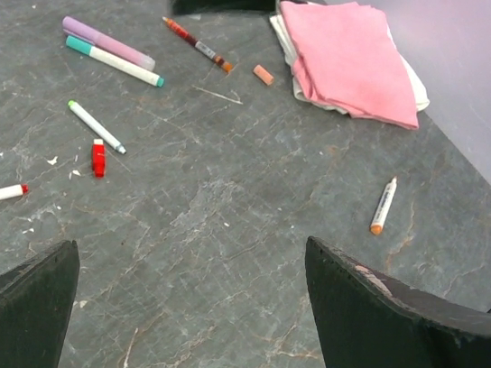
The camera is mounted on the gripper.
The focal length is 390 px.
(1) Suppose the image were accidentally flipped left-to-right. On which side of centre would the white pen at (79, 112) then be, left or right?
Solution: Right.
(2) In photo terms, if a rope tied to the white pen at (79, 112) is pulled leftwards, does the white pen at (79, 112) move toward the centre or away from the centre?
Solution: Away from the centre.
